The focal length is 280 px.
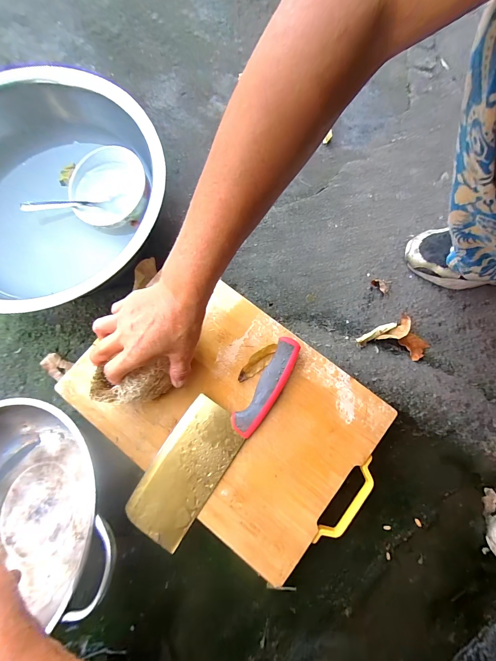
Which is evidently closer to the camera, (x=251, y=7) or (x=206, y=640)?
(x=206, y=640)

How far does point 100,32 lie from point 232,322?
651 millimetres

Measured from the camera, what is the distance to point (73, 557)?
34.1 centimetres

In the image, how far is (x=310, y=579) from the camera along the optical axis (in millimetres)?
372

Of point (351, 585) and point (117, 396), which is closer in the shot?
point (117, 396)

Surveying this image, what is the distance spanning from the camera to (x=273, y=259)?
1.522 ft

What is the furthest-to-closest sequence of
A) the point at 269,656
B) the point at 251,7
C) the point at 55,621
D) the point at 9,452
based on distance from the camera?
1. the point at 251,7
2. the point at 9,452
3. the point at 269,656
4. the point at 55,621

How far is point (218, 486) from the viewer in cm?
35.1

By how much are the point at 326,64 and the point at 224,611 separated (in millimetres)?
559

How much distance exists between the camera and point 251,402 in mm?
362

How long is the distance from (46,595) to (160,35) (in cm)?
91.7

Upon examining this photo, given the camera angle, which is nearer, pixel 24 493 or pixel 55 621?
pixel 55 621

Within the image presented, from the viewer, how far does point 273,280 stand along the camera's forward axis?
45.7 centimetres

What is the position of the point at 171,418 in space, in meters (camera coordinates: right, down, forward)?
(-0.101, 0.116, 0.368)

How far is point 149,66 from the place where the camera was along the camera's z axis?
537 mm

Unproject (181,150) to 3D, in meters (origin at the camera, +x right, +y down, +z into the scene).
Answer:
(-0.120, -0.326, 0.504)

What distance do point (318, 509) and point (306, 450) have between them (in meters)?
0.071

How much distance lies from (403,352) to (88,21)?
33.68 inches

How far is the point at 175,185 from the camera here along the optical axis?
0.500m

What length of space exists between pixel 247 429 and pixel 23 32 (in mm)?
865

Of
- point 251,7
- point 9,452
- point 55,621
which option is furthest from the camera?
point 251,7

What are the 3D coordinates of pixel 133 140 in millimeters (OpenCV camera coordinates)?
(-176, -291, 427)

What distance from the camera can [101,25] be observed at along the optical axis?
0.550 meters
